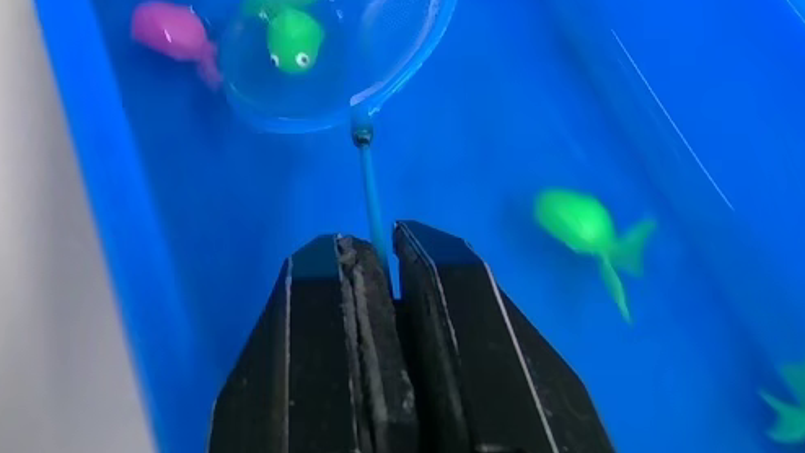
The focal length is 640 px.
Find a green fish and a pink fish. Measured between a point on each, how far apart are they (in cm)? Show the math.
Green fish: pixel (576, 219), depth: about 18.7 cm
Pink fish: pixel (170, 28), depth: about 19.1 cm
Offset across the image: about 13.3 cm
Depth offset = 19.1 - 18.7 = 0.4 cm
Straight-line distance = sqrt(offset across the image^2 + depth offset^2) = sqrt(13.3^2 + 0.4^2) = 13.3 cm
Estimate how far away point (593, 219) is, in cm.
18.8
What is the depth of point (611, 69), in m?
0.231
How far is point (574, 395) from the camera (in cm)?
6.1
